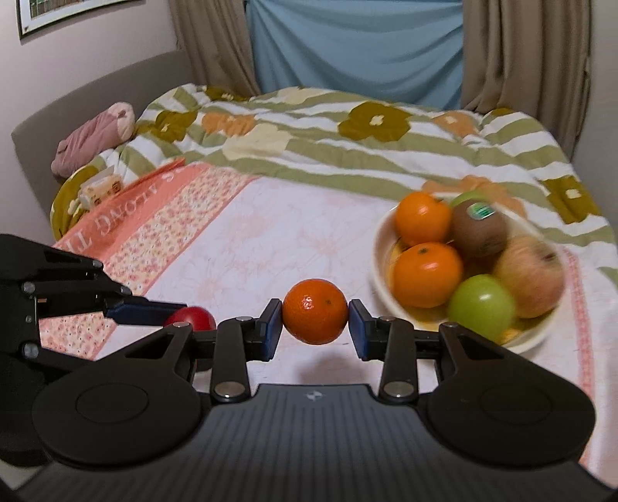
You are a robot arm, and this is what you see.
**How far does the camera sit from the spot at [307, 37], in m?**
approximately 1.277m

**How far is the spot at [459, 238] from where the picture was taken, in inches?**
approximately 8.8in

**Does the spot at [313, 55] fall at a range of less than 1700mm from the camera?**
yes

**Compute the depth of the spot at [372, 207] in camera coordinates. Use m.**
approximately 0.351m

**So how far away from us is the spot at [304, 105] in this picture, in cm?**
approximately 113.9cm

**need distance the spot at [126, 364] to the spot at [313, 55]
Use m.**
approximately 1.641m

